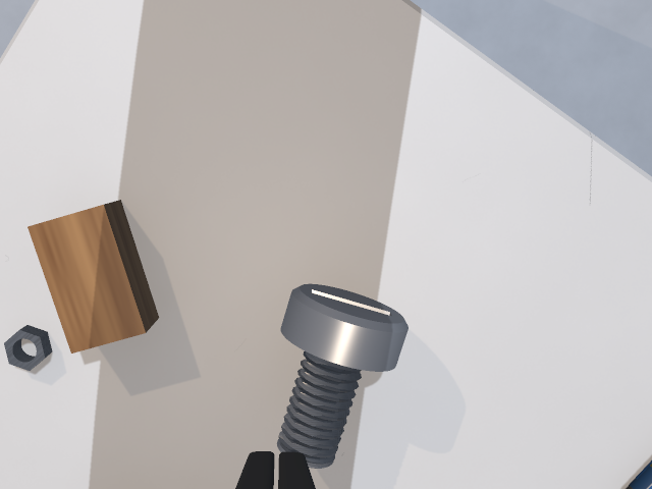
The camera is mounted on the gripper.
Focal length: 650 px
Relative move from jaws to the block at pixel (95, 276)? Use a full sentence.
Along the gripper's own axes, the block at pixel (95, 276) is offset from the fingertips by 2.3 inches left, 1.2 inches up and 2.5 inches forward.
Relative move from jaws to the nut at pixel (17, 351)? Use a full sentence.
Along the gripper's own axes, the nut at pixel (17, 351) is offset from the fingertips by 3.6 inches left, 0.0 inches up and 3.1 inches forward.
Relative move from jaws to the surface at (376, 196)? Use a full sentence.
Along the gripper's own axes, the surface at (376, 196) is offset from the fingertips by 1.3 inches right, 2.2 inches up and 3.1 inches forward.
Relative move from jaws to the surface at (314, 258)? Use a full sentence.
Along the gripper's own axes, the surface at (314, 258) is offset from the fingertips by 0.5 inches right, 1.3 inches up and 3.1 inches forward.
For alignment with the bolt at pixel (324, 383), would you move the gripper left or right? Use a full sentence.
The bolt at pixel (324, 383) is positioned to the gripper's right.
